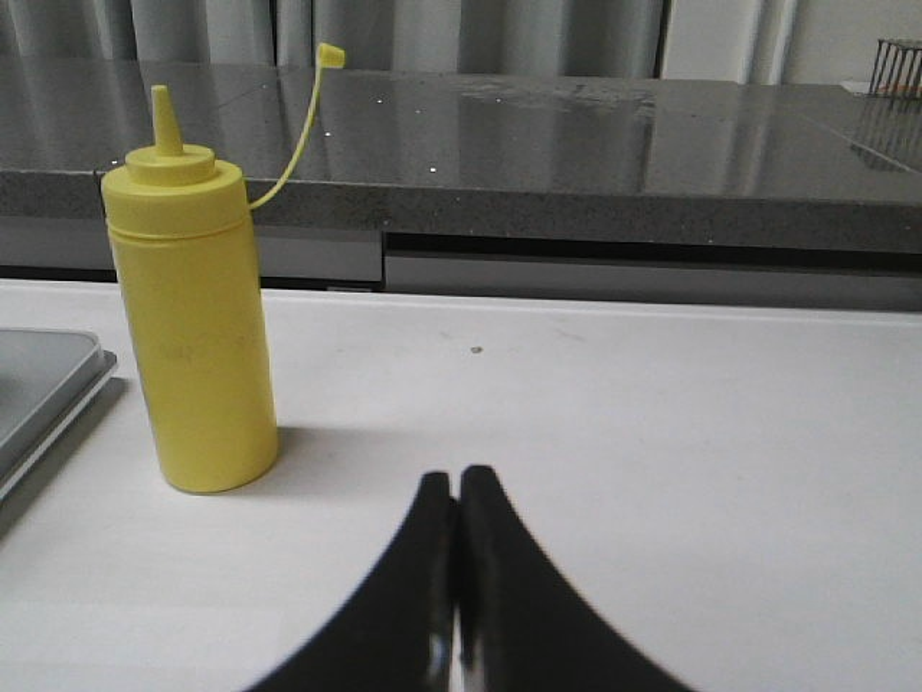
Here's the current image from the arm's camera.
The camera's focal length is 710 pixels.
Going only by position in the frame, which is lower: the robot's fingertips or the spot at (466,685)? In the frame, the spot at (466,685) appears lower than the robot's fingertips.
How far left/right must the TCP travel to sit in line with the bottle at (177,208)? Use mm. Just about 123 mm left.
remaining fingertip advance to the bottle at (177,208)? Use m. 0.203 m.
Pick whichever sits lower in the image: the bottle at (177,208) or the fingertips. In the image, the fingertips appear lower than the bottle at (177,208).
